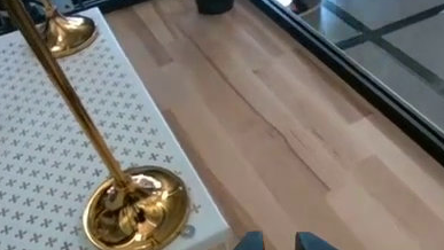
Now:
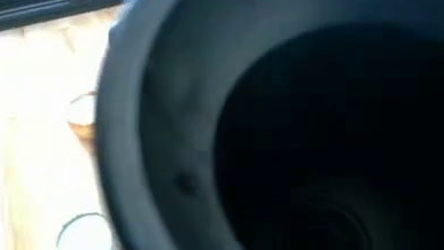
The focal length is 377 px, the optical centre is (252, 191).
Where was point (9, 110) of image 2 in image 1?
out of view
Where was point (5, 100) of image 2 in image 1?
out of view
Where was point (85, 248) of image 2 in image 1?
out of view
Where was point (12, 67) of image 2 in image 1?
out of view
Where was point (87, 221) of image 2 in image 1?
out of view
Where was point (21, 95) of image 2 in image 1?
out of view
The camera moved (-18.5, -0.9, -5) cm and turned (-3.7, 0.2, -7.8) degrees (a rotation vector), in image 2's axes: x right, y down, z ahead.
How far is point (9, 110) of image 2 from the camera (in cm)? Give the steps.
Same point in image 1: out of view, so can't triangulate
Estimated depth ≈ 50.1 cm
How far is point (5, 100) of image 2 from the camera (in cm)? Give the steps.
Same point in image 1: out of view, so can't triangulate
Estimated depth ≈ 51.1 cm
